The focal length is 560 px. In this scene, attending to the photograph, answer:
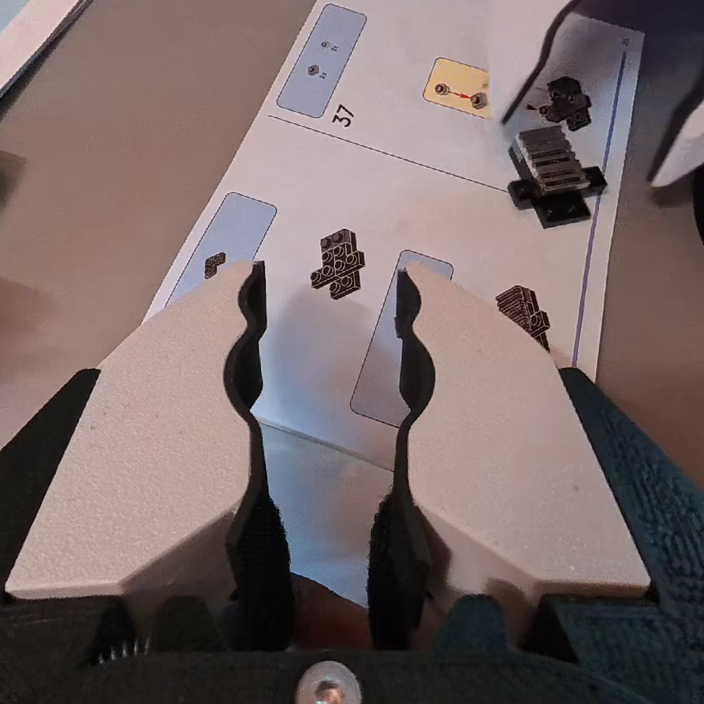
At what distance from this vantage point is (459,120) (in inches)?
7.70

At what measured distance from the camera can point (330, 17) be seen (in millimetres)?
206

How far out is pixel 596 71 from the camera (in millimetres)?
210

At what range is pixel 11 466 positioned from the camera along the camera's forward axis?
0.251 ft

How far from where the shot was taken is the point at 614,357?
0.172 meters

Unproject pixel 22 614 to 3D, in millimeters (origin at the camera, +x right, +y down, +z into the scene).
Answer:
(-35, 27, 61)

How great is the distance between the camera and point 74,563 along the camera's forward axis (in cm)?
6.5

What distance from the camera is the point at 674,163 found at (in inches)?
6.55

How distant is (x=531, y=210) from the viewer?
0.609 ft

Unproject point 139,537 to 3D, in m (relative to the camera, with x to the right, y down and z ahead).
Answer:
(-0.025, 0.021, 0.068)

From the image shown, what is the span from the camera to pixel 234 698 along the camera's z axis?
0.170 feet
